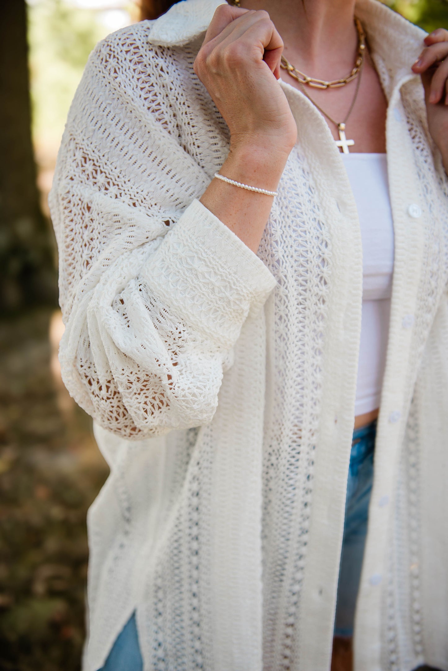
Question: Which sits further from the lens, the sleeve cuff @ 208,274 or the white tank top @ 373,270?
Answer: The white tank top is further.

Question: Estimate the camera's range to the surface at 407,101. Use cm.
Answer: Roughly 73 cm from the viewpoint.

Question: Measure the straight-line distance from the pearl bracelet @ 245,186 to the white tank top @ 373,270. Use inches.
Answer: Roughly 7 in.

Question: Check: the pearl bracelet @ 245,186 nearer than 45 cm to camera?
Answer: no

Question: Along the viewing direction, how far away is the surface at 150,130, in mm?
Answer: It's roughly 603 mm from the lens.

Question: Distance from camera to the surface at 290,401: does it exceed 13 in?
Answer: yes

